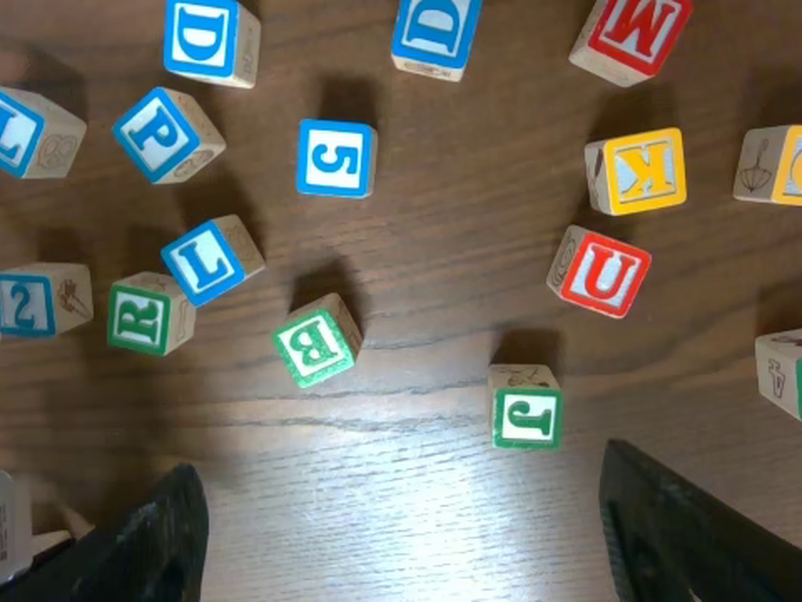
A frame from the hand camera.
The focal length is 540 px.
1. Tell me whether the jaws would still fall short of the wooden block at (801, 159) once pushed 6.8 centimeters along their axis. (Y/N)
Y
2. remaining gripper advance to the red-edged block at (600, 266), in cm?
14.1
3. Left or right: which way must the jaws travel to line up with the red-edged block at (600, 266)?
right
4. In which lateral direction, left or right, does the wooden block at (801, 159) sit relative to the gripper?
right
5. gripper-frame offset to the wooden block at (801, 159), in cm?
right by 16.3, up by 3.3 and forward by 14.4
